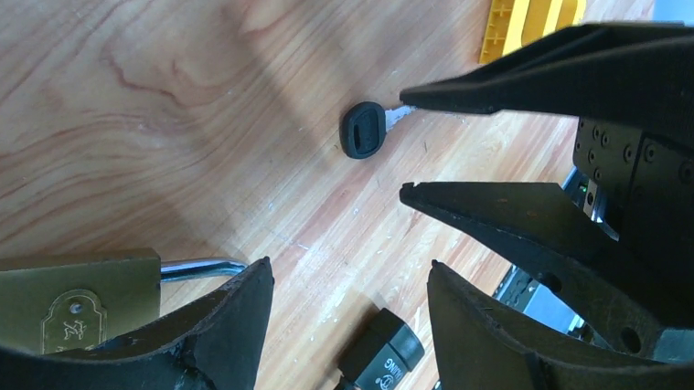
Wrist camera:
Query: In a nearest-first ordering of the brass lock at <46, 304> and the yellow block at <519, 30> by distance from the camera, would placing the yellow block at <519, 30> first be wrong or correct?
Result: wrong
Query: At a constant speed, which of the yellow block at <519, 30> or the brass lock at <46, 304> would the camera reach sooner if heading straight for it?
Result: the brass lock
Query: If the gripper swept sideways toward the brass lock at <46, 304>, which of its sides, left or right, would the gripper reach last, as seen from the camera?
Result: left
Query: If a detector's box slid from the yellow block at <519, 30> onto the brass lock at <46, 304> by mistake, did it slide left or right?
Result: left
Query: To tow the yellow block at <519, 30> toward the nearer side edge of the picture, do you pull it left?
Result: no
